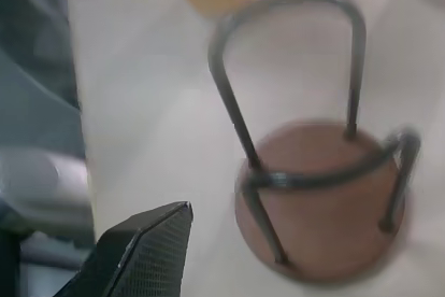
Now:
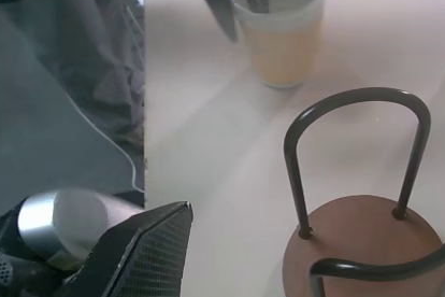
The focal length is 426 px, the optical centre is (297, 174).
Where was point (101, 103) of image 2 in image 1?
[45, 61]
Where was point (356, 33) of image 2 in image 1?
out of view
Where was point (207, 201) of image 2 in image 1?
[150, 142]
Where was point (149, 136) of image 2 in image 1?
[81, 79]
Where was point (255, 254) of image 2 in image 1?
[204, 191]
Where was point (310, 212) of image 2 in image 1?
[255, 140]
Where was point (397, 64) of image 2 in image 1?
out of view
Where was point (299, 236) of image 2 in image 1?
[247, 167]
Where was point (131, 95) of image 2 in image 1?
hidden
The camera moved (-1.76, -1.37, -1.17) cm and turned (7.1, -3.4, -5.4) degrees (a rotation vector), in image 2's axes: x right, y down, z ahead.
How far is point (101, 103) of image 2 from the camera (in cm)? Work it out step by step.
Match in image 1: (45, 61)
Lens distortion: small
Without the rotation = (45, 61) rotated by (-7.1, 3.4, 5.4) degrees = (93, 98)
Shift in x = 93 - 101 = -8 px, too small to triangulate
Depth: about 104.2 cm
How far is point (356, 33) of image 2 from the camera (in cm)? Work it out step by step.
Match in image 1: out of view, so can't triangulate
Depth: about 38.5 cm
